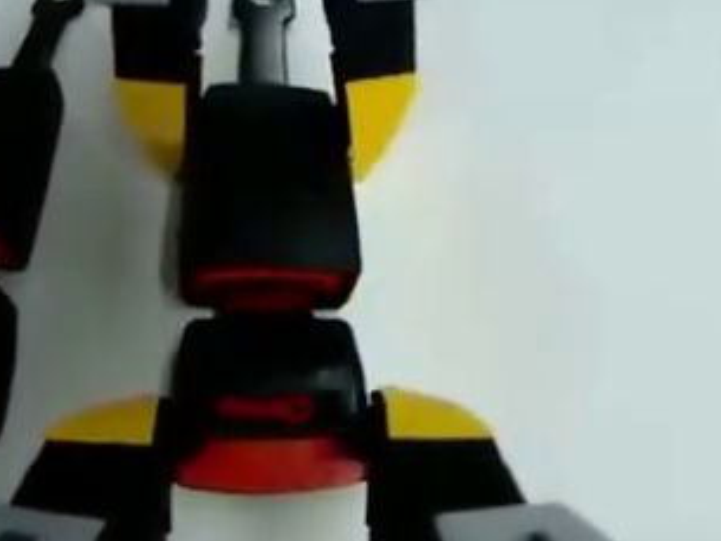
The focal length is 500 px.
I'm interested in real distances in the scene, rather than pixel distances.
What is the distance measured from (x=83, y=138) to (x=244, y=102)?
67 millimetres

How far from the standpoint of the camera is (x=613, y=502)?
15.6cm

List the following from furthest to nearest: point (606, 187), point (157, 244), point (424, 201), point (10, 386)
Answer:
point (606, 187) → point (424, 201) → point (157, 244) → point (10, 386)

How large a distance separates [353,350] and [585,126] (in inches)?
6.56

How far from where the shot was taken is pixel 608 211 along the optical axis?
0.203m

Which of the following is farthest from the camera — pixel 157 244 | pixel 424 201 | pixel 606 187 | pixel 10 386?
pixel 606 187

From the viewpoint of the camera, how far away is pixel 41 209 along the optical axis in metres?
0.140

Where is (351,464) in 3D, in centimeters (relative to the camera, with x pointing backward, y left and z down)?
(-12.3, 0.0, 5.0)

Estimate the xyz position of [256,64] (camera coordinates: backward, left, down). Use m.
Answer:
(-0.177, 0.038, -0.079)

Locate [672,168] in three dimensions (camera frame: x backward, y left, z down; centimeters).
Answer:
(-22.7, -17.0, -4.3)

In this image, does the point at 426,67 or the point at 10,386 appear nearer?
the point at 10,386

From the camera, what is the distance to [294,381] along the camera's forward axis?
0.122 metres

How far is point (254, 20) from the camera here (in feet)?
0.621

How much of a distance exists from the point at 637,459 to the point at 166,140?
205mm

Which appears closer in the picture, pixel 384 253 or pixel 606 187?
pixel 384 253

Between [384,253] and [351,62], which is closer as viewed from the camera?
[351,62]

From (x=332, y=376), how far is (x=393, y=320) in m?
0.043

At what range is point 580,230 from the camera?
195mm

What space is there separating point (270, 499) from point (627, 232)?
176mm

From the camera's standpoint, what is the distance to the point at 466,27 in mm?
229

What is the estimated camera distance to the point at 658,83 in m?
0.255

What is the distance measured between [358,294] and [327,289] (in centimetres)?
2.9

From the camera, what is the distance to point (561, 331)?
176mm
